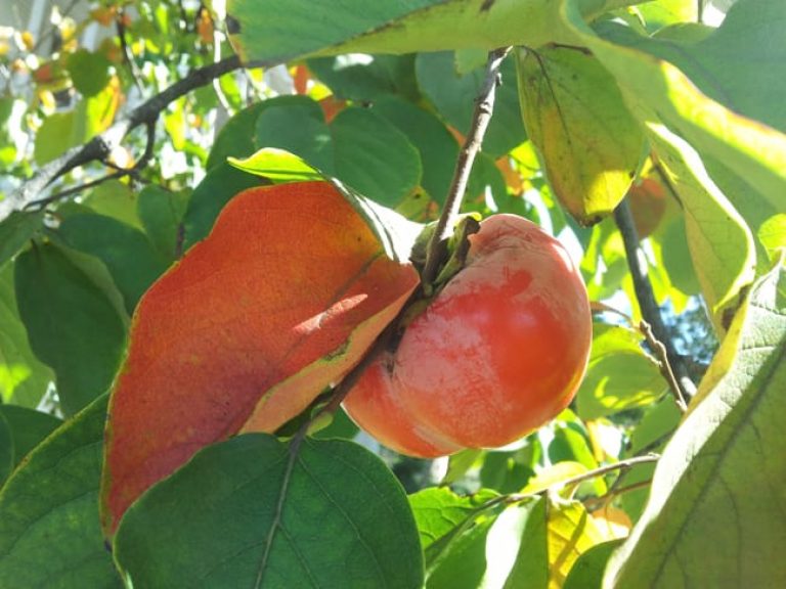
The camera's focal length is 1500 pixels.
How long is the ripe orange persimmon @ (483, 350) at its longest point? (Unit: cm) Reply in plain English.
The actual length of the ripe orange persimmon @ (483, 350) is close to 7.4 centimeters.
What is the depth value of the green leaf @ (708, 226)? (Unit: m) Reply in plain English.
In this image, the depth of the green leaf @ (708, 226) is roughly 0.371 meters.
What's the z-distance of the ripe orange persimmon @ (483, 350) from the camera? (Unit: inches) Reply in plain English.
From the lens, the ripe orange persimmon @ (483, 350) is about 16.6 inches away.
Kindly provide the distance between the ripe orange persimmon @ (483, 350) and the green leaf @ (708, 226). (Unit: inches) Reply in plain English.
The distance of the ripe orange persimmon @ (483, 350) from the green leaf @ (708, 226) is about 3.1 inches.
